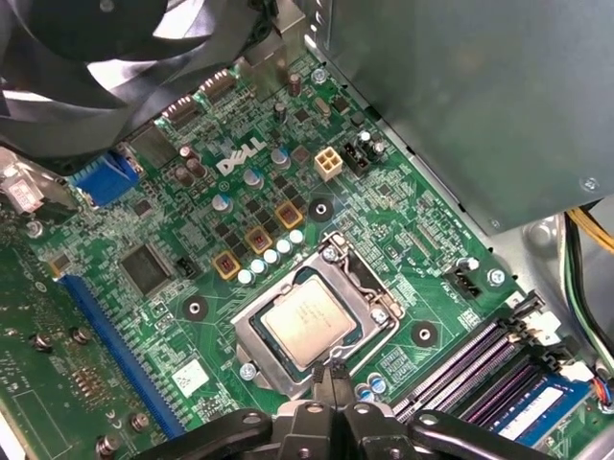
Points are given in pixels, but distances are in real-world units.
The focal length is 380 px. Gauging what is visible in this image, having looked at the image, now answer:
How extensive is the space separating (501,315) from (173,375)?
15.2 centimetres

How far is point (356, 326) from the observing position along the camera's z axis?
6.79 inches

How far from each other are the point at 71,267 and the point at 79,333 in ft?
0.152

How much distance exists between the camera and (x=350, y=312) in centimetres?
17.3

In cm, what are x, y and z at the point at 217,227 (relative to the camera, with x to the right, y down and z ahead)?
(-4.4, -0.4, 18.5)

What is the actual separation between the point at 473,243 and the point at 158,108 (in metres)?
0.152

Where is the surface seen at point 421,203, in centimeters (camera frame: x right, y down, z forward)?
(5.6, -1.6, 18.7)

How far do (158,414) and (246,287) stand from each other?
0.065m

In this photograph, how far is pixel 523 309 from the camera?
166mm

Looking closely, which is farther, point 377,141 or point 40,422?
point 377,141

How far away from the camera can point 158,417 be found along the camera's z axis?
159mm

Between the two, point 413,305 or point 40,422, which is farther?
point 413,305

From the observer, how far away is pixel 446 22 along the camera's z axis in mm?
125

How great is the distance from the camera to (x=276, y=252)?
0.587 ft

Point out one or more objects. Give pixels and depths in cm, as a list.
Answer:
- black fan [97,39]: 10.1 cm
- cpu [307,324]: 17.1 cm
- green motherboard [404,230]: 18.5 cm

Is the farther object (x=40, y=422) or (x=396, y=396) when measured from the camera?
(x=396, y=396)

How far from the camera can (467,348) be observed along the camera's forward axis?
6.72 inches

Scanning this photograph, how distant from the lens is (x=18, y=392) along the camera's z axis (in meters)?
0.109
